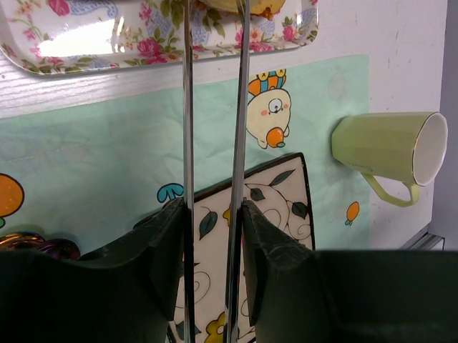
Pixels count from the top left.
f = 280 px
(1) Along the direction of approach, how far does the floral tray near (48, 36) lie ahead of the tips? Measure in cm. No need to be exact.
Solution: ~11 centimetres
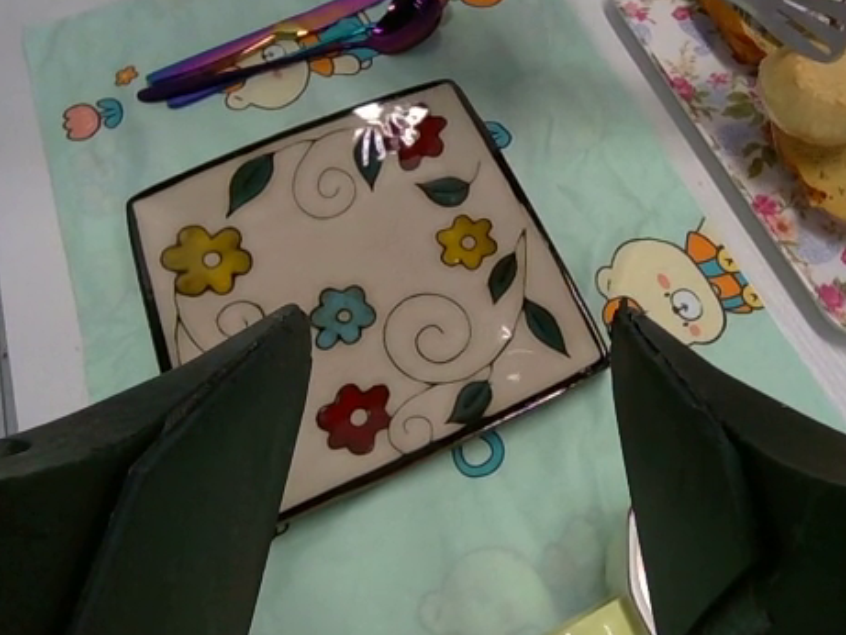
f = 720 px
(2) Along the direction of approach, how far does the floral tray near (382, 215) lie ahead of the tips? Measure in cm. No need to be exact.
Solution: ~20 centimetres
